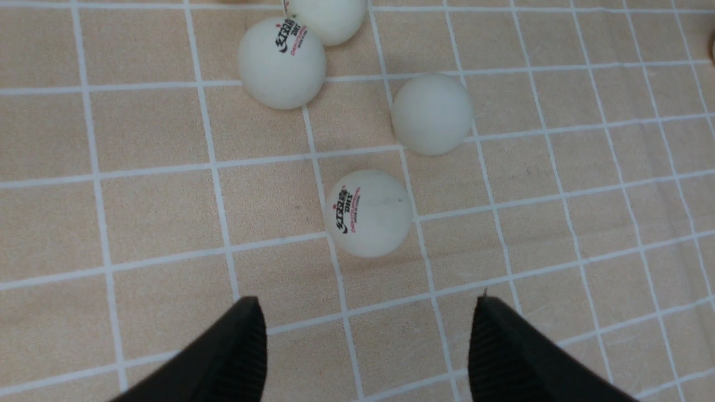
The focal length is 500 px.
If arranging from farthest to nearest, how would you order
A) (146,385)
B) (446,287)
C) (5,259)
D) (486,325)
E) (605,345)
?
(605,345) → (446,287) → (5,259) → (486,325) → (146,385)

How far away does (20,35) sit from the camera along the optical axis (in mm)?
211

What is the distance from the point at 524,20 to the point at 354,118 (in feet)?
0.442

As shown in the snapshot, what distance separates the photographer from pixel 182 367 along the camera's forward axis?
84 mm

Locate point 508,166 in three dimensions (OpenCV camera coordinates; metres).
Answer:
(0.083, -0.023, 0.282)

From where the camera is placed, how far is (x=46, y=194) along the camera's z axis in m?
0.201

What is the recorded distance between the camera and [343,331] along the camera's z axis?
0.755 feet

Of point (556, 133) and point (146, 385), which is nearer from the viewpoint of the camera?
point (146, 385)

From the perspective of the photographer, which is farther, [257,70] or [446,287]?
[446,287]

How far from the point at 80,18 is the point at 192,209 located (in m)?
0.097

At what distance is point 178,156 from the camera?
0.222 m

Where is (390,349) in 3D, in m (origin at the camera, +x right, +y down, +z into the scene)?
(0.014, 0.066, 0.236)

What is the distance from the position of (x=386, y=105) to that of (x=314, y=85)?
0.173ft

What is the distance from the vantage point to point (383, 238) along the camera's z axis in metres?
0.212

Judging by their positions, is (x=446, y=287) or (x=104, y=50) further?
(x=446, y=287)

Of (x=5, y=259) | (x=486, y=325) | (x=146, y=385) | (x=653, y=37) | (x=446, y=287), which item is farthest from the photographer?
(x=653, y=37)

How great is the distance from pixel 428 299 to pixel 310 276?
61mm

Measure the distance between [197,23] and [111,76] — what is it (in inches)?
1.86

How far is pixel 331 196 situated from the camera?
0.723 ft

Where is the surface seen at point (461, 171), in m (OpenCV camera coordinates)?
(0.055, -0.019, 0.271)

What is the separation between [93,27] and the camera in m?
0.222

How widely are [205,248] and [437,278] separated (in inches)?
4.42

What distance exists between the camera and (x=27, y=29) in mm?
212
